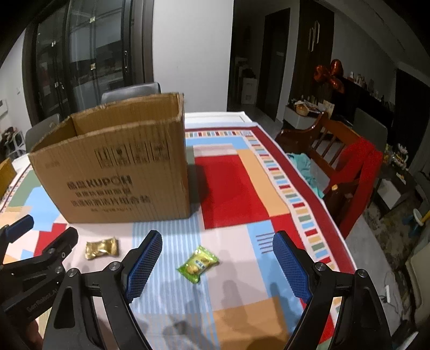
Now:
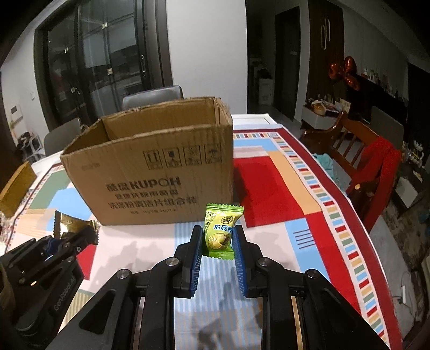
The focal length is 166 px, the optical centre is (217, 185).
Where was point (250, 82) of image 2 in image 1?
[234, 81]
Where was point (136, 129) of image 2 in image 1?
[102, 127]
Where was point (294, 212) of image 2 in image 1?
[258, 214]
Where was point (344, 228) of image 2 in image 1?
[315, 231]
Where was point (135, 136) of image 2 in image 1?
[87, 135]
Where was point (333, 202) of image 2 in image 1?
[304, 204]
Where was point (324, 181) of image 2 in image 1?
[295, 182]
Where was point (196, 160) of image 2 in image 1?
[144, 158]
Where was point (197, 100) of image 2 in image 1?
[161, 96]
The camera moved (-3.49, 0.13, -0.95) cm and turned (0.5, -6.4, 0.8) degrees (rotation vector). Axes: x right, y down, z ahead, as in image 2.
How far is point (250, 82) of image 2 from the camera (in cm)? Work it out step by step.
Same point in image 1: (234, 81)
Lens distortion: too large to triangulate
Estimated depth ≈ 296.7 cm
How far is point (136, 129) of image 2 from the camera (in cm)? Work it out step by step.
Same point in image 1: (102, 127)
Lens distortion: too large to triangulate
Estimated depth ≈ 27.9 cm
